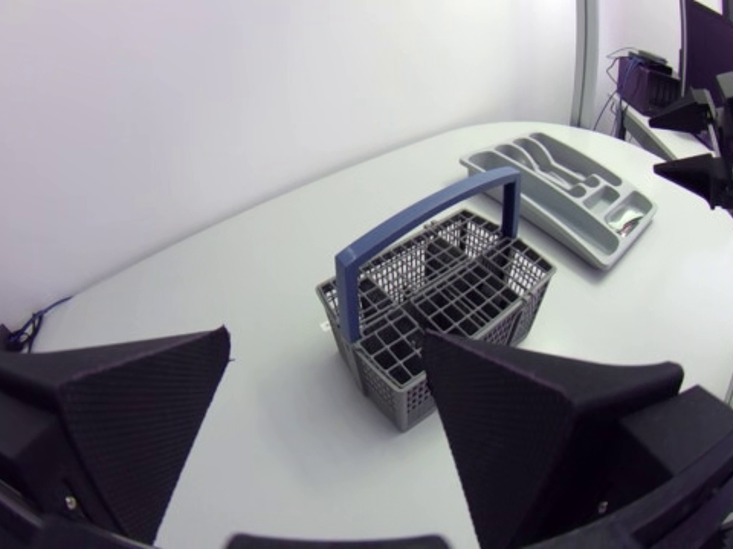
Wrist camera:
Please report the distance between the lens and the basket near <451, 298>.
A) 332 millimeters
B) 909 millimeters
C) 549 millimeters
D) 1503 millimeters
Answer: A) 332 millimeters
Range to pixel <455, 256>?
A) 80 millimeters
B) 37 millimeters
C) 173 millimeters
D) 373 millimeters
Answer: D) 373 millimeters
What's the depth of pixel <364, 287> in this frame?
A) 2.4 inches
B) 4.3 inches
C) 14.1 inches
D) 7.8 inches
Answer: C) 14.1 inches
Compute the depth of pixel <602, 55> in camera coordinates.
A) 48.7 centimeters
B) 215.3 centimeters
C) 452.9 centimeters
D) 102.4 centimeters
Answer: D) 102.4 centimeters
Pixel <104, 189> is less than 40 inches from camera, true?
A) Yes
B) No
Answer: A) Yes
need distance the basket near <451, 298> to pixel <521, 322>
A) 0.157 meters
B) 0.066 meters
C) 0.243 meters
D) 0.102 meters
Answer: D) 0.102 meters
